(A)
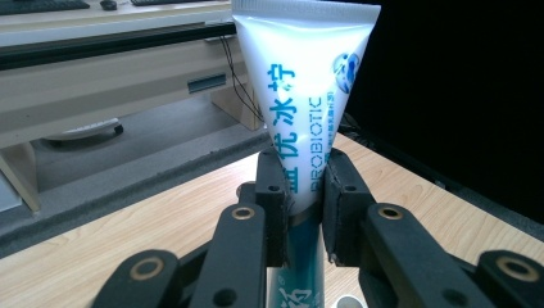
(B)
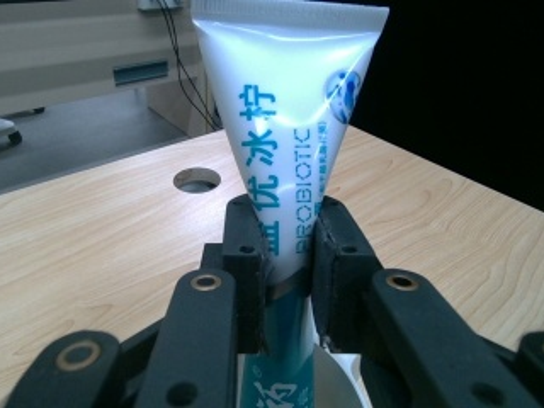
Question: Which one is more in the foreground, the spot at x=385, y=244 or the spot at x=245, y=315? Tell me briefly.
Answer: That would be the spot at x=245, y=315.

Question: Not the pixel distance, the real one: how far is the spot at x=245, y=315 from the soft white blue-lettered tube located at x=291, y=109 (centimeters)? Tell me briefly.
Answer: Estimated: 4.5 cm.

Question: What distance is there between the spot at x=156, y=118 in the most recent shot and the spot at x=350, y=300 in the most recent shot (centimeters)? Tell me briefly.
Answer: Close to 185.1 cm.

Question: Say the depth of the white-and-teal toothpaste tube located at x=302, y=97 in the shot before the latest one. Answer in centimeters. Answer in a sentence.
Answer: The camera is 7.9 cm from the white-and-teal toothpaste tube located at x=302, y=97 in the shot before the latest one.

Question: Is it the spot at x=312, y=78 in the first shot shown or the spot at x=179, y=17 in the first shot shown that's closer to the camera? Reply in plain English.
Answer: The spot at x=312, y=78 in the first shot shown, by the look of it.

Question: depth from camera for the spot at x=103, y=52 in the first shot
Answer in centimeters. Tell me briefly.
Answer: Somewhere near 83.6 cm.

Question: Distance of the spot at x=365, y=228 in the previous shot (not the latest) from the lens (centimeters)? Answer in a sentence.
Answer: The camera is 7.2 cm from the spot at x=365, y=228 in the previous shot (not the latest).

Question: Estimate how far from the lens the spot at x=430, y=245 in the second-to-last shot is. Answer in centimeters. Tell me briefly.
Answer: Maybe 5.9 cm.

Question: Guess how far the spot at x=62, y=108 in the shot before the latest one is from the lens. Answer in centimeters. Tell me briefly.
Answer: I'd estimate 108.2 cm.

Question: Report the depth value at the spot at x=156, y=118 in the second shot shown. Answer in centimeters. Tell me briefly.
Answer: Close to 178.0 cm.

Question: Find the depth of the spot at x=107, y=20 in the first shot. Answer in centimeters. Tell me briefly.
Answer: It's about 94.4 cm away.

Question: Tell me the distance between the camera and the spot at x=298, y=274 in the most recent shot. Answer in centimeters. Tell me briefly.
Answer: Depth: 9.3 cm.

